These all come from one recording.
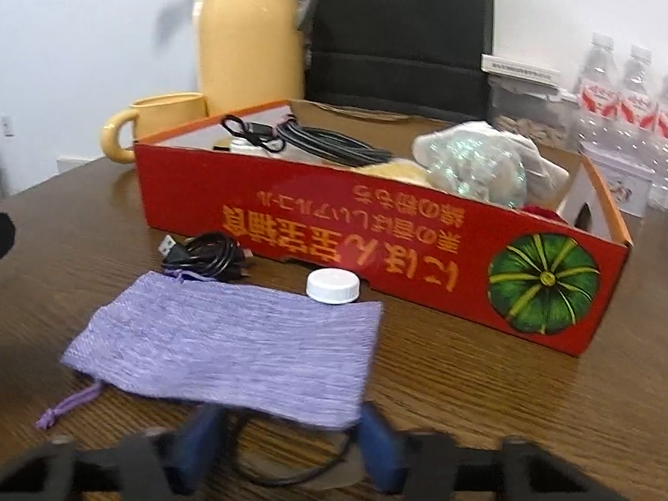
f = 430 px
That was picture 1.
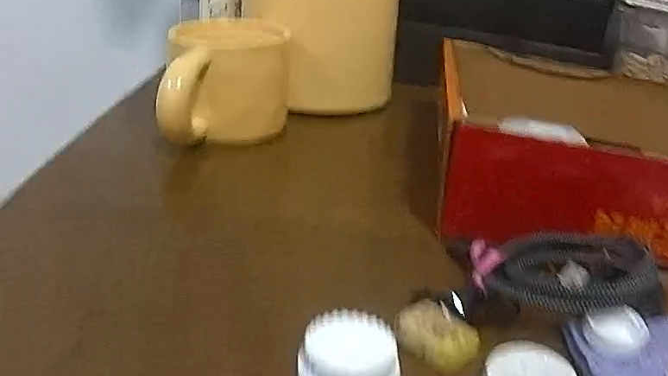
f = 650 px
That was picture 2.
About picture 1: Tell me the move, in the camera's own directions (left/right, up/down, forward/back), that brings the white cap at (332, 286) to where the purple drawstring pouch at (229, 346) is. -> left 52 millimetres / down 30 millimetres / back 30 millimetres
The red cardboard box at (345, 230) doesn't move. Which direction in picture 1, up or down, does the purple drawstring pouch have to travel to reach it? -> up
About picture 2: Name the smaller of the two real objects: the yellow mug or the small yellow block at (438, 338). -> the small yellow block
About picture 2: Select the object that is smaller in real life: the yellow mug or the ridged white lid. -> the ridged white lid
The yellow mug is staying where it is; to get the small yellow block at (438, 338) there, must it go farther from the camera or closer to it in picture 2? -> farther
